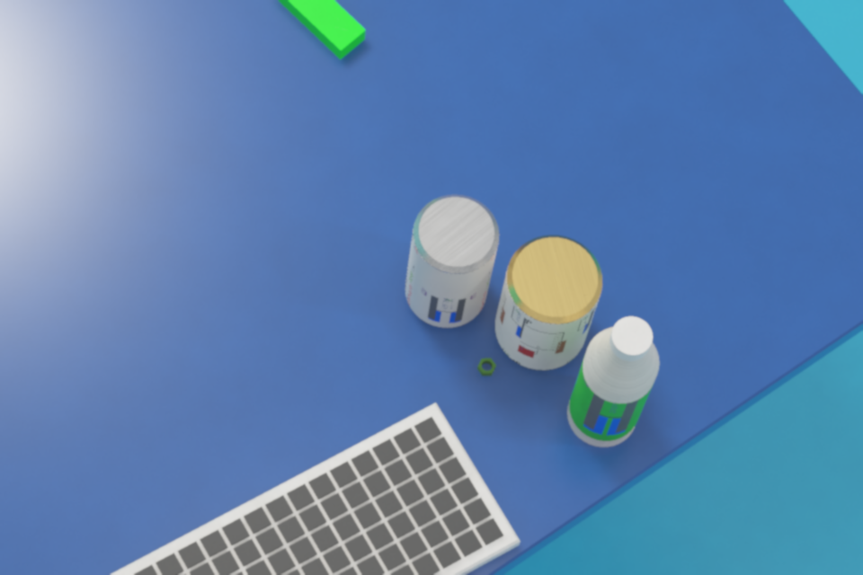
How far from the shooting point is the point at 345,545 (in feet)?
6.171

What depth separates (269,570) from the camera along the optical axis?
6.133ft

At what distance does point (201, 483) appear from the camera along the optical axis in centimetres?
191.0

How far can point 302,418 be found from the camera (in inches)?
76.21

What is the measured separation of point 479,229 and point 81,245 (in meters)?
0.337

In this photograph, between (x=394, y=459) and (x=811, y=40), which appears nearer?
(x=394, y=459)

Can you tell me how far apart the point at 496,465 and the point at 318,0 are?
16.89 inches

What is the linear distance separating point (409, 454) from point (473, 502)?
0.063 m

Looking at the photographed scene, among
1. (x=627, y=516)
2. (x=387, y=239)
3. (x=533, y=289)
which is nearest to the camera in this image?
(x=533, y=289)

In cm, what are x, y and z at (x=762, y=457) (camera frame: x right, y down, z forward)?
(36.5, 18.8, 269.9)

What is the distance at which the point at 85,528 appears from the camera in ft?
6.202

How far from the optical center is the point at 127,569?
6.122 ft

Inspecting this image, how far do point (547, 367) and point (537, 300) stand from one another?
0.104 meters

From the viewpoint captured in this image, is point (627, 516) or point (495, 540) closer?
point (495, 540)

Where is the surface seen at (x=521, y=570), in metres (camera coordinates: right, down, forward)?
(0.097, 0.305, 2.632)

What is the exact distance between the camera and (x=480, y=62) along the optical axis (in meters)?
2.066

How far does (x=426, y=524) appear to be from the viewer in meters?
1.895
